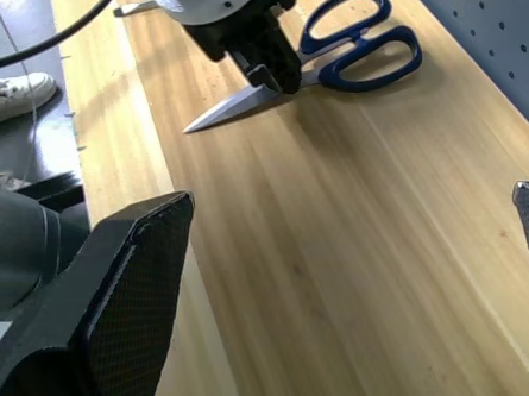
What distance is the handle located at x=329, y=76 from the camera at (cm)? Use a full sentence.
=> In camera coordinates, the handle located at x=329, y=76 has a depth of 33.1 centimeters.
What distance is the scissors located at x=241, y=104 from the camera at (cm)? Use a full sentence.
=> In camera coordinates, the scissors located at x=241, y=104 has a depth of 32.6 centimeters.
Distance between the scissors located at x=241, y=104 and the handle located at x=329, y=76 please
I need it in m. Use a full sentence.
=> distance from the scissors located at x=241, y=104 to the handle located at x=329, y=76 is roughly 0.065 meters
